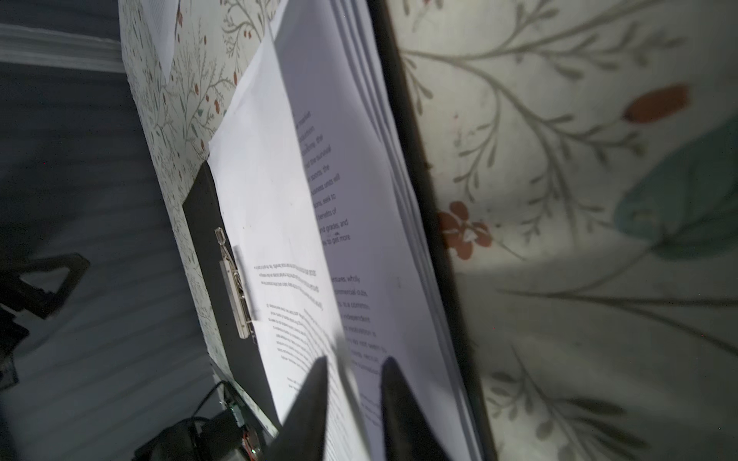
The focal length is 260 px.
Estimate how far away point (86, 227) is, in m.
0.584
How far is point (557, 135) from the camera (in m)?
0.062
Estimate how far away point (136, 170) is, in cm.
64.7
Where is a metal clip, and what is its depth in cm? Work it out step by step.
Pixel: (231, 277)
Edges: (218, 227), (248, 337)
Size in pixels = √((248 - 218)² + (337 - 227)²) = 114 px
Actual size ≈ 9.8 cm
Distance = focal length × actual size / size in pixels = 260 × 9.8 / 114 = 22.4 cm
